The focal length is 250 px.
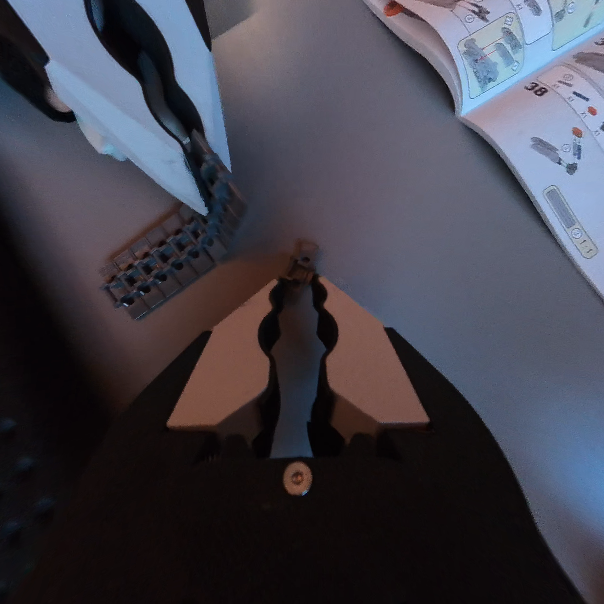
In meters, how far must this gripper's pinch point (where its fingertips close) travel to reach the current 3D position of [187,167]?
0.08

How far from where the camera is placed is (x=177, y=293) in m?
0.16

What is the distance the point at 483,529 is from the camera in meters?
0.04

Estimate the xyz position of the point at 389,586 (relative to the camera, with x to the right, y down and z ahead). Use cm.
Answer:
(1.3, 4.3, 3.8)

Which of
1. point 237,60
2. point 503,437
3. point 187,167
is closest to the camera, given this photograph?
point 187,167

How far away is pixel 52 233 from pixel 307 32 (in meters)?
0.22

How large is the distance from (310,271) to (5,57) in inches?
6.03

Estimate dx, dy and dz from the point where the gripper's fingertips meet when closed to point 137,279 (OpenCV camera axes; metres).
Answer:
(-0.102, -0.001, 0.006)

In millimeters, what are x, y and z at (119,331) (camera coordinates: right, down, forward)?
(-114, 18, 158)

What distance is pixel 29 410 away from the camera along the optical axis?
13.3cm

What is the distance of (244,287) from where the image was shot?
0.16 m

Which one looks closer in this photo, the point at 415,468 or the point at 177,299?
the point at 415,468

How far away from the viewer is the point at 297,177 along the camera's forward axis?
0.536 ft

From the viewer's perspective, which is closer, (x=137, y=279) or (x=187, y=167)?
(x=187, y=167)

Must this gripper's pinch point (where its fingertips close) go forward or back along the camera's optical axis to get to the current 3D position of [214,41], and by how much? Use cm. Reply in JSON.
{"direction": "forward", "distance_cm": 2.4}

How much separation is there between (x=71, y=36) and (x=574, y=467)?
29.2cm

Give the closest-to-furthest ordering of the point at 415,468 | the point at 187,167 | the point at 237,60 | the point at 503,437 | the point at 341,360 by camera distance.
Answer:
the point at 415,468, the point at 341,360, the point at 187,167, the point at 503,437, the point at 237,60

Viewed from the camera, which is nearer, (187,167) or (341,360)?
(341,360)

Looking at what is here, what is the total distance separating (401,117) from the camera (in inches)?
6.45

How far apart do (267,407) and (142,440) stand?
3.1 centimetres

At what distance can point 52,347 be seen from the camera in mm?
144

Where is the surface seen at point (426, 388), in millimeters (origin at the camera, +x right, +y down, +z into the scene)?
(36, 25, 73)

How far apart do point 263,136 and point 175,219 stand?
0.08m

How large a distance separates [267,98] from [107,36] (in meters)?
0.09

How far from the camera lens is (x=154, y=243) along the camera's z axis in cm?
16.1

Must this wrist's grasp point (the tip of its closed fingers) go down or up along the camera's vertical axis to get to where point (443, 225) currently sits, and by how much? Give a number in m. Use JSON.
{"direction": "up", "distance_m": 0.034}

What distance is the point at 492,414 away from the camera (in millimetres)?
142
